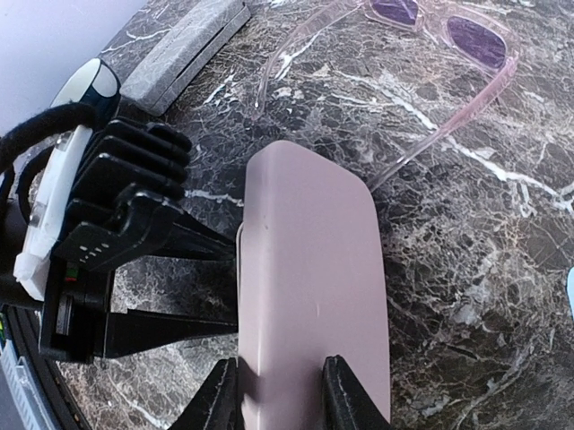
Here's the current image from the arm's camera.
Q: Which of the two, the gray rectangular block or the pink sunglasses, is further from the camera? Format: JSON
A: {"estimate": "gray rectangular block"}
